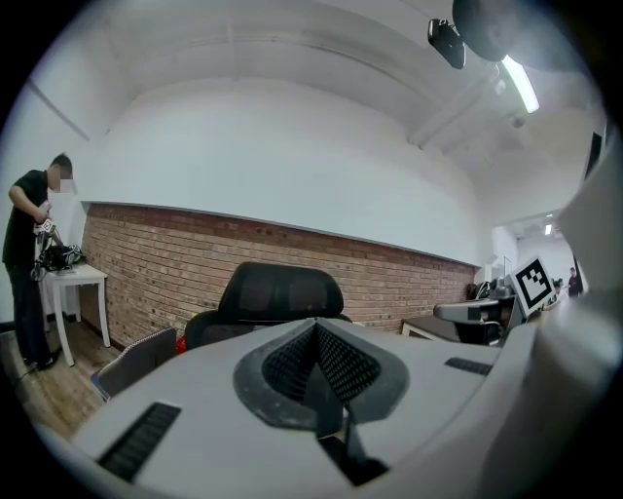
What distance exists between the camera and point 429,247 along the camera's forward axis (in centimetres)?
120.3

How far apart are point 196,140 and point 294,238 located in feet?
3.64

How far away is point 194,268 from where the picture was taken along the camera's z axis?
0.87 metres

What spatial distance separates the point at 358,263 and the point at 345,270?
0.13 metres

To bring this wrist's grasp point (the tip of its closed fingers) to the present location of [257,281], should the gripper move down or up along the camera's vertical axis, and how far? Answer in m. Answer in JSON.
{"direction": "down", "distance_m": 0.035}

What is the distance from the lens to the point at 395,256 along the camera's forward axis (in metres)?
1.22

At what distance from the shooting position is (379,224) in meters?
1.08

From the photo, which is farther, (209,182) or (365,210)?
(365,210)

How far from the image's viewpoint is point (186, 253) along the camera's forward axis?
0.86m

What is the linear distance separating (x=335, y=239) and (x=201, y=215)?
3.342 ft

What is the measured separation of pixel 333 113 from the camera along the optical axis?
1.09m

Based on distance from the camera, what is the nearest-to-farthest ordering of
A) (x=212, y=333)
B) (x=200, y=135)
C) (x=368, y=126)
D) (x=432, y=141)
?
(x=212, y=333)
(x=200, y=135)
(x=368, y=126)
(x=432, y=141)

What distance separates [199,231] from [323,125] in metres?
1.32

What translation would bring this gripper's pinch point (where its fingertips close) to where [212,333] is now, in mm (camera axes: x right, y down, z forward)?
(-261, 166, 189)

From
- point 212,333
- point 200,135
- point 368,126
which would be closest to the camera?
point 212,333

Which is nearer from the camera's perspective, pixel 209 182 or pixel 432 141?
pixel 209 182

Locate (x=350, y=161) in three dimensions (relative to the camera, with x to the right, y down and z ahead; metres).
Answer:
(0.314, -0.703, 1.076)

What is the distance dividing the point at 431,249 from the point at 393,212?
58.0cm

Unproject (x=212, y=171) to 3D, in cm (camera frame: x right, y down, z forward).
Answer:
(-68.9, -52.9, 83.2)

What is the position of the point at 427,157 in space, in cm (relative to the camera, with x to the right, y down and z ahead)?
(140.7, -110.0, 134.7)

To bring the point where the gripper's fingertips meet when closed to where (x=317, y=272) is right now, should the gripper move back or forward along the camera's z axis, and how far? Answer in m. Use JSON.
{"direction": "forward", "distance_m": 0.364}

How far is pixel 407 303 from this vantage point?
1.22 m

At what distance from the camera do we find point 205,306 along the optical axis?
86.6 centimetres

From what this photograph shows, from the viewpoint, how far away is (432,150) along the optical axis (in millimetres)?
1394

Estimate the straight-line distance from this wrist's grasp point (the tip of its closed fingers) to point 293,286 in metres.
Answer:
0.31

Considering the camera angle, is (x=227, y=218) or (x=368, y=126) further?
(x=368, y=126)

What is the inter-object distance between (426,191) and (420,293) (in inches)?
42.18
